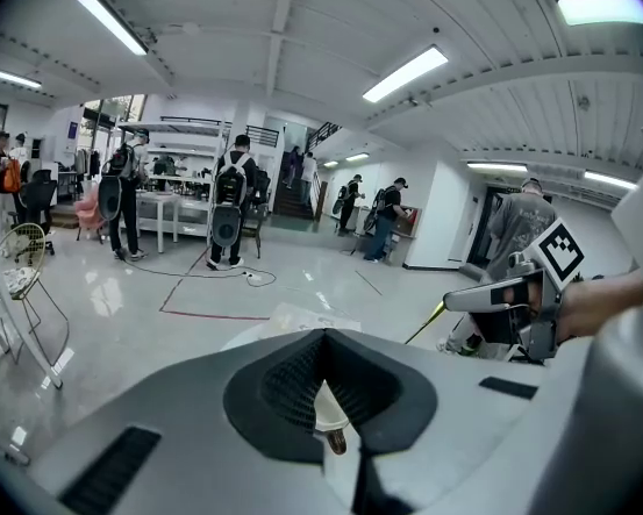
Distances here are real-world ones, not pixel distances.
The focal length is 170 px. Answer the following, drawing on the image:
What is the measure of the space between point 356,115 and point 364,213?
7.453ft

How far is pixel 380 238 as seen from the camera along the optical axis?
3397 mm

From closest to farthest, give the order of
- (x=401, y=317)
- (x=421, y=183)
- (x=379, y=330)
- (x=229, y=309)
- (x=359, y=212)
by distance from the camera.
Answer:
(x=229, y=309), (x=379, y=330), (x=401, y=317), (x=421, y=183), (x=359, y=212)

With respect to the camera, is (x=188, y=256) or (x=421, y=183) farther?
(x=421, y=183)

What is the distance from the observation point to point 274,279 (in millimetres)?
2074

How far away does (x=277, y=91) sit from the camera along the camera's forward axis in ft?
7.635

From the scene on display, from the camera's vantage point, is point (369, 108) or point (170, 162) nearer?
point (170, 162)

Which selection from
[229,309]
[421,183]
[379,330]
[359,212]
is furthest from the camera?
[359,212]

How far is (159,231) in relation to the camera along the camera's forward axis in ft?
5.854

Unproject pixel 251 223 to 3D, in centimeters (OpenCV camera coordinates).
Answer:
(-127.0, -60.5, 300.7)

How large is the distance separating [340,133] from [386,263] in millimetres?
3597

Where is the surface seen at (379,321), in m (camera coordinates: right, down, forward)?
(0.598, 0.667, 1.719)

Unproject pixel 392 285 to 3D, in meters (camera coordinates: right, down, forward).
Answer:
(1.115, 0.449, 2.644)

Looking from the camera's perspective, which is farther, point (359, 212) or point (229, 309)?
point (359, 212)

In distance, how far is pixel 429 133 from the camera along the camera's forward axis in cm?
264.9

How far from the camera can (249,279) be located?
1.919m

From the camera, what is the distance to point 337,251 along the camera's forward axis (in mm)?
3735

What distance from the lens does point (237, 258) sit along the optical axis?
2095 mm

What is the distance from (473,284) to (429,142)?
3.490 metres

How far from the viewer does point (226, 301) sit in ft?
4.839

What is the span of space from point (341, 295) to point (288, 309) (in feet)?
5.208

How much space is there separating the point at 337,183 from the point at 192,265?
18.048 ft

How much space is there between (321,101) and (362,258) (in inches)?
127.91
